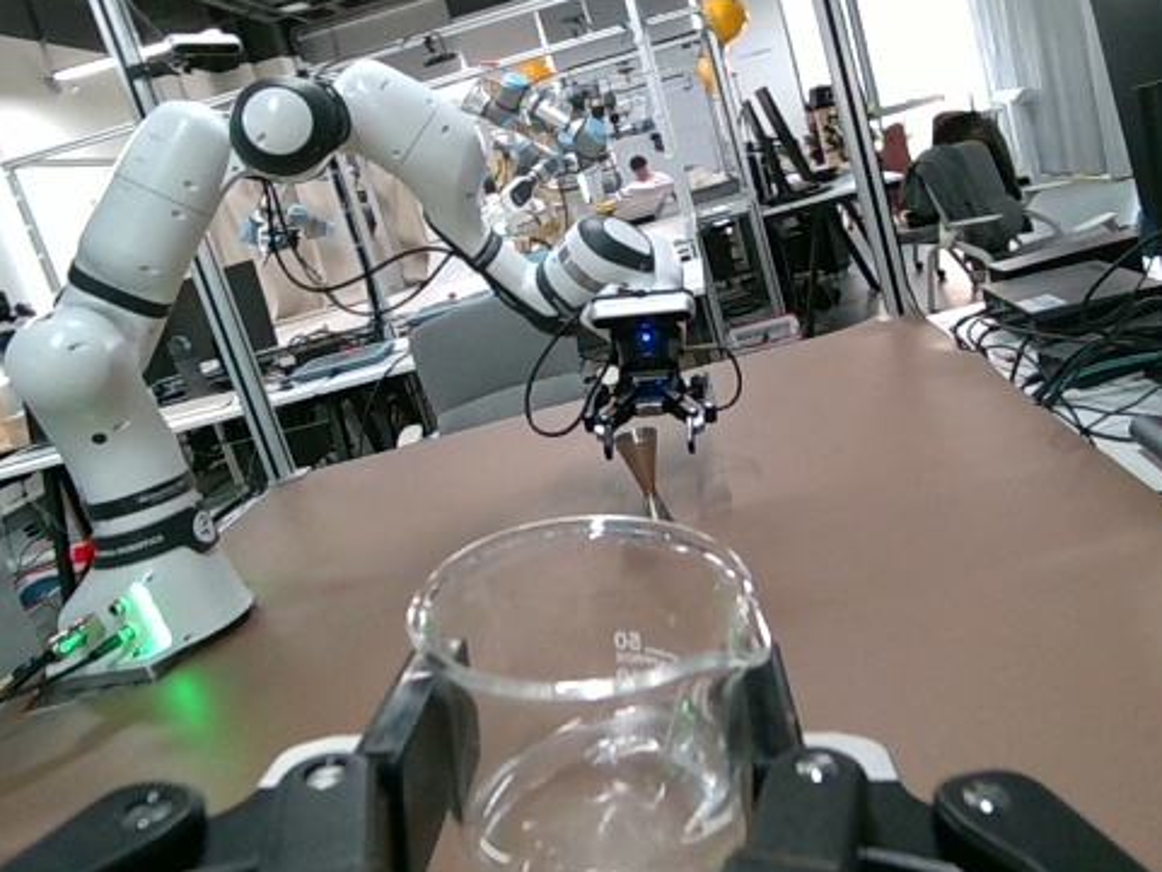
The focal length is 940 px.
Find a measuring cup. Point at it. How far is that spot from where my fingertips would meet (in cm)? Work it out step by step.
Where the fingertips would meet: at (599, 682), depth ≈ 16.4 cm
Measuring cup: at (609, 634), depth ≈ 16.6 cm
Forward = object depth - fingertip depth = 16.6 - 16.4 = 0.2 cm
Right of the fingertips ≈ 0.2 cm
Down from the fingertips ≈ -0.8 cm
Straight-line distance = sqrt(forward^2 + right^2 + down^2) = sqrt(0.2^2 + 0.2^2 + (-0.8)^2) = 0.8 cm
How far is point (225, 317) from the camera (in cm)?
162.1
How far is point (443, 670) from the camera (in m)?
0.14
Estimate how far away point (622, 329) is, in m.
1.01
